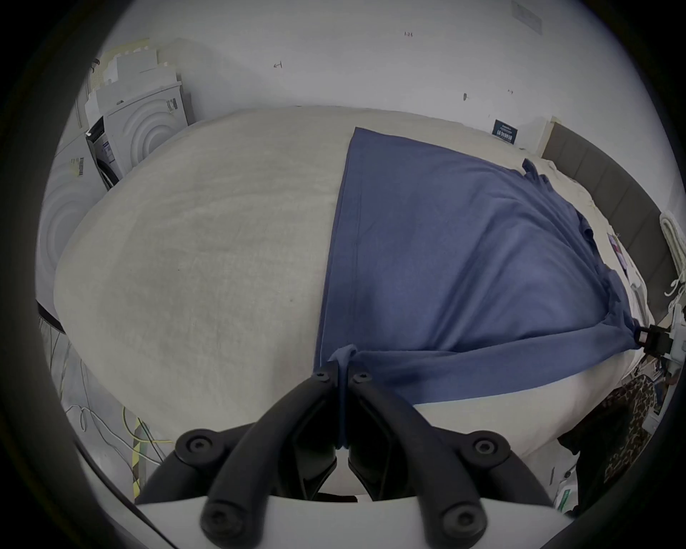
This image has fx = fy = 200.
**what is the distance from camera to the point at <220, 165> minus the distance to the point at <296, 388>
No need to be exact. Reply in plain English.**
Approximately 20 centimeters.

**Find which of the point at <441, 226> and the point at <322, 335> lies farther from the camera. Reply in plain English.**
The point at <441, 226> is deeper.

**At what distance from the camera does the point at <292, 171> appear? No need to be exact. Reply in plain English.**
The point at <292, 171> sits about 25 centimeters away.

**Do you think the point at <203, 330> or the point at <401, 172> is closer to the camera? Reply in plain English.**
The point at <203, 330>, it seems.

